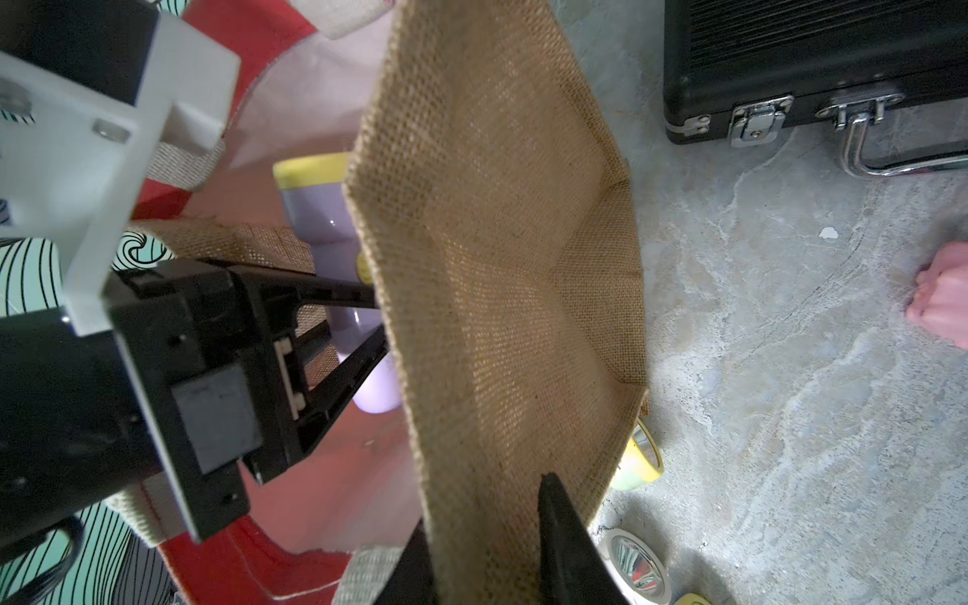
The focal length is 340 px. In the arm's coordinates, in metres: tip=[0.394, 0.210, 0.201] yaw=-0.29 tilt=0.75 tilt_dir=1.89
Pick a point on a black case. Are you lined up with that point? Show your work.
Black case: pixel (811, 63)
Where the gripper would land if lowered vertically: (611, 401)
Gap right in the image ≈ 0.118 m
Gap up in the image ≈ 0.178 m
Image right, in the arm's axes = (cos(yaw), sin(yaw)) = (cos(-0.29), sin(-0.29)) = (0.958, -0.286)
Image up, in the arm's axes = (-sin(yaw), cos(yaw)) = (0.286, 0.958)
Move = gap right × image right + gap up × image up = 0.118 × (0.958, -0.286) + 0.178 × (0.286, 0.958) = (0.164, 0.137) m
Target = tip + move = (0.394, 0.210) + (0.164, 0.137) = (0.558, 0.347) m
Length of the move = √(0.164² + 0.137²) = 0.214 m
Lined up (within 0.02 m)? 0.214 ≥ 0.02, so no
